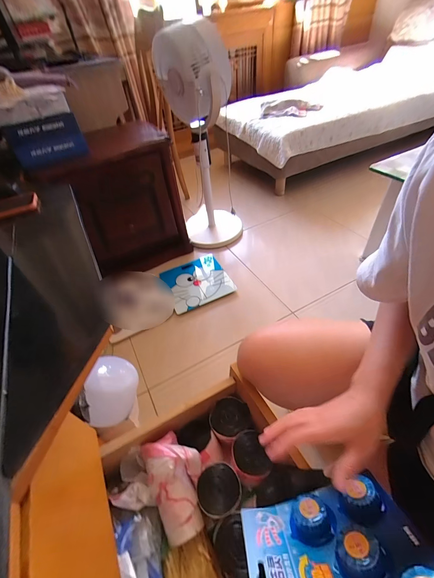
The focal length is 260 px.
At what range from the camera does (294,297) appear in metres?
1.56

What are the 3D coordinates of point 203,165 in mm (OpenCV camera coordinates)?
(-65, -588, 1240)

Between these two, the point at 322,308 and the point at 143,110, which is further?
the point at 143,110

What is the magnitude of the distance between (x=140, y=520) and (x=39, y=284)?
161.7 centimetres

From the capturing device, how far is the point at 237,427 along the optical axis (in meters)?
0.55

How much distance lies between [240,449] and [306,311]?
2.143 feet

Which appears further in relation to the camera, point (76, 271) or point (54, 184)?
point (76, 271)

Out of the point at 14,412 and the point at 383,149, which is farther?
the point at 383,149

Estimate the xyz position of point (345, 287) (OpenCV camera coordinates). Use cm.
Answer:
(53.2, -0.8, 107.5)

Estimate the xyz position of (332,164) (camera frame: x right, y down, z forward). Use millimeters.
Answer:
(747, -804, 1679)

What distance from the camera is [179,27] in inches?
39.77

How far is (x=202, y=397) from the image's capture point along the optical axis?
553mm

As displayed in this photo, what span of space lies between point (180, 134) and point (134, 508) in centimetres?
230.2

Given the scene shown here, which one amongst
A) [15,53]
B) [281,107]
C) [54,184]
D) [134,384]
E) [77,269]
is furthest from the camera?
[77,269]

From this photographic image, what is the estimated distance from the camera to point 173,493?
1.548 feet

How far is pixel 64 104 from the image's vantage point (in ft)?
2.80

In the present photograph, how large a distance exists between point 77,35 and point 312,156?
1.65 meters

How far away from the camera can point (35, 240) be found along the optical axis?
1.44 metres

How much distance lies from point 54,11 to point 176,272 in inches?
69.77

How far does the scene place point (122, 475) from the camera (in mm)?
514

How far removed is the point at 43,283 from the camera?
167.3 cm

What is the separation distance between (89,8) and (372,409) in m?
2.40

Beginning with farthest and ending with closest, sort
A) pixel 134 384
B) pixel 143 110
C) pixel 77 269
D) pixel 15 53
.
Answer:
pixel 143 110 > pixel 77 269 > pixel 15 53 > pixel 134 384
